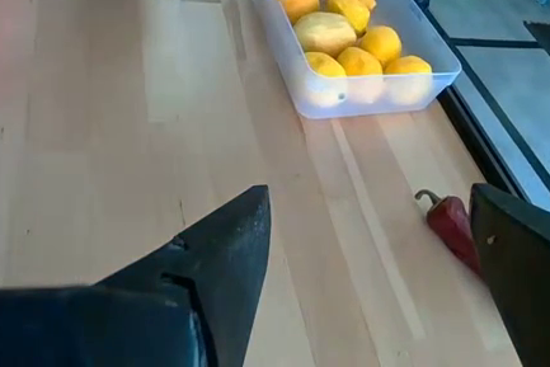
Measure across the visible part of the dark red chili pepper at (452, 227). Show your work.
True size ≈ 7.4 cm
Edges: (436, 194), (473, 271)
Size in pixels = sqrt((473 - 436)^2 + (271 - 194)^2) = 85 px
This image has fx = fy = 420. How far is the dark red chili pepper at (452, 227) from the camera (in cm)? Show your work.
Depth = focal length * true size / size in pixels = 420 * 7.4 / 85 = 36.6 cm
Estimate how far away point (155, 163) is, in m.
0.347
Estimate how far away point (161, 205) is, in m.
0.325
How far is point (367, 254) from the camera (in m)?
0.350
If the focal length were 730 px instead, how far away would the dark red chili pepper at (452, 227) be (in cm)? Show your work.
Depth = focal length * true size / size in pixels = 730 * 7.4 / 85 = 63.6 cm
